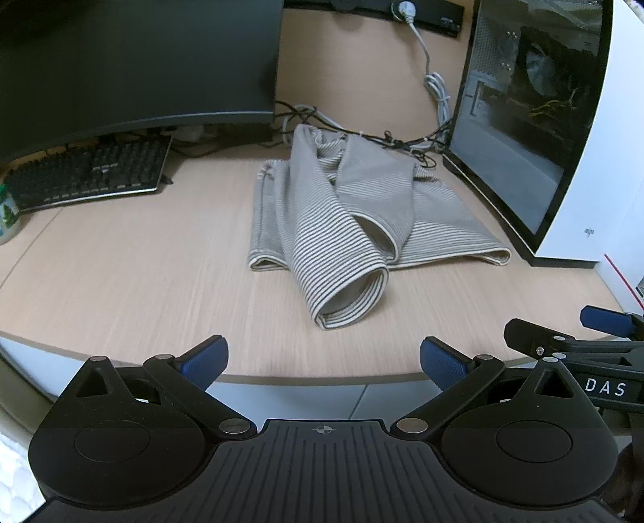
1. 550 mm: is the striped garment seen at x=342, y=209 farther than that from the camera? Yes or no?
No
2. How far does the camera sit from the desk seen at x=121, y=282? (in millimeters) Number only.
258
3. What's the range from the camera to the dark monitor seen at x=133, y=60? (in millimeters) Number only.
307
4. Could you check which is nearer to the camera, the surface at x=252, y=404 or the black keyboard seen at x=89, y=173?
surface at x=252, y=404
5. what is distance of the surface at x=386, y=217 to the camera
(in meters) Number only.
0.299
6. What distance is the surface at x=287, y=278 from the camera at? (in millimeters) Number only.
289
